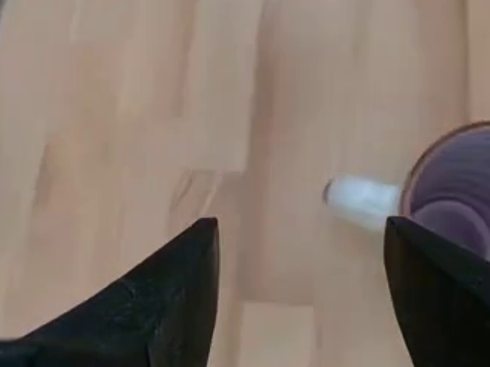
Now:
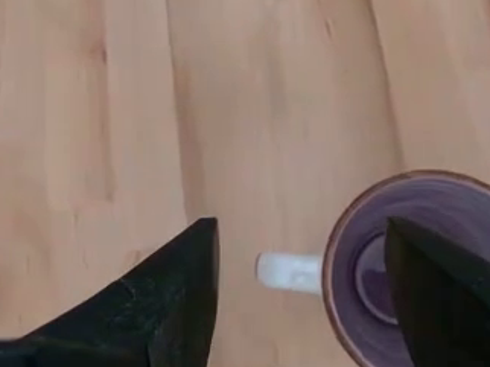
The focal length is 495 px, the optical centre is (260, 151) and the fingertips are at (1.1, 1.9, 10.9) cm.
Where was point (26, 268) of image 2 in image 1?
[84, 165]
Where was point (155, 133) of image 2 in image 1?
[235, 60]
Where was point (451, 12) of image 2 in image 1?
out of view
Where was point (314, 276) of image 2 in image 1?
[387, 207]
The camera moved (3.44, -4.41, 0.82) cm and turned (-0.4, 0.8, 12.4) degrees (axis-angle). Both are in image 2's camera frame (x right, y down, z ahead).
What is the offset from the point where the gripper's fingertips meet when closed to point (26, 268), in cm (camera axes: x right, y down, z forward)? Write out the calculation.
Same point in image 1: (84, 165)
Lens distortion: small
With the camera's turn undone = (84, 165) rotated by (0.4, -0.8, -12.4) degrees = (83, 200)
Disparity in y = 200 - 268 = -68 px
Pixels from centre = 200 - 151 = 49 px
Depth = (focal length * move down - pixels from centre * move ahead) / disparity = (495 * (-4.41) - 49 * 0.82) / (-68) = (-2182.95 - 40.18) / (-68) = -2223.13 / (-68) = 32.7 cm
Right of the camera = (x - centre x) * depth / focal length = (26 - 260) * 32.7 / 495 = -15.5 cm
Down from the camera = (y - centre y) * depth / focal length = (268 - 151) * 32.7 / 495 = 7.7 cm
Offset = (right, down, depth) - fingertips = (-15.5, 7.7, 32.7) - (1.1, 1.9, 10.9) = (-16.6, 5.8, 21.8) cm
Would the fingertips close on that exact spot? no
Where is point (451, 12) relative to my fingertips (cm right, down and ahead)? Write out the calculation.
Same point in image 1: out of view, so can't triangulate
Depth by eye: about 31.9 cm
Right of the camera = (x - centre x) * depth / focal length = (451 - 260) * 31.9 / 495 = 12.3 cm
Down from the camera = (y - centre y) * depth / focal length = (12 - 151) * 31.9 / 495 = -9.0 cm
Offset = (right, down, depth) - fingertips = (12.3, -9.0, 31.9) - (1.1, 1.9, 10.9) = (11.2, -10.9, 21.0) cm
Would the fingertips close on that exact spot? no
